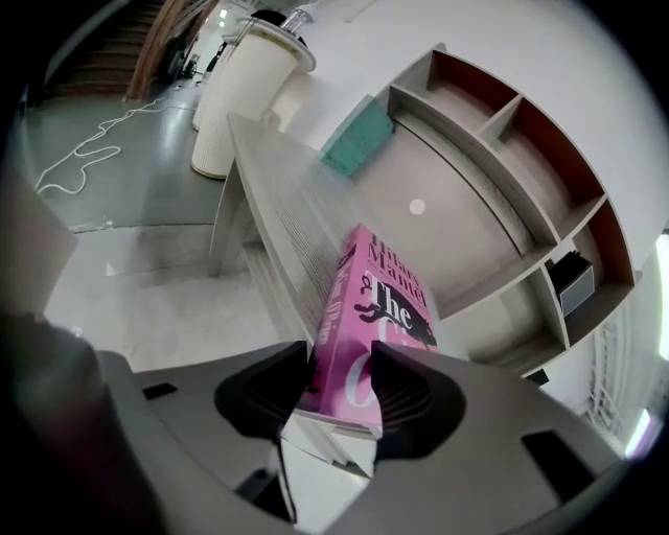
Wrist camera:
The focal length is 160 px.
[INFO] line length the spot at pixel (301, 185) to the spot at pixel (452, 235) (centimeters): 43
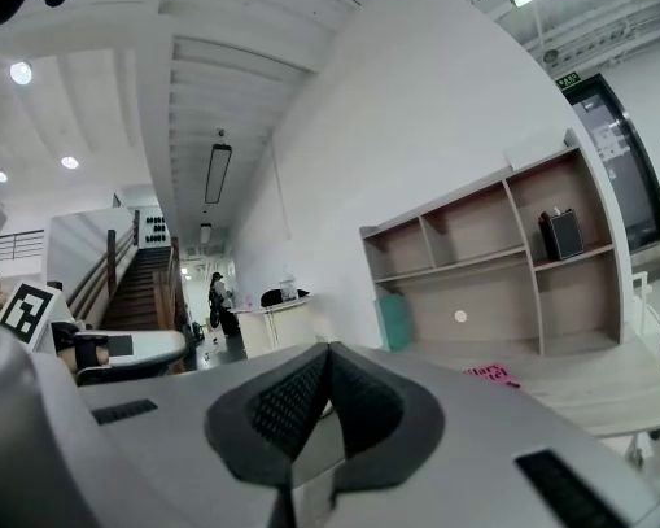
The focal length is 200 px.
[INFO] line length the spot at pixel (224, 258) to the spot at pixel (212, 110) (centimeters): 397
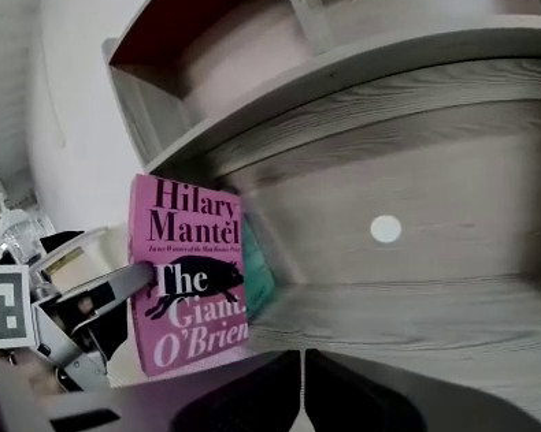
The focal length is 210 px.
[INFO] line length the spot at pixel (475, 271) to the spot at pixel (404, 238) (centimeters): 14
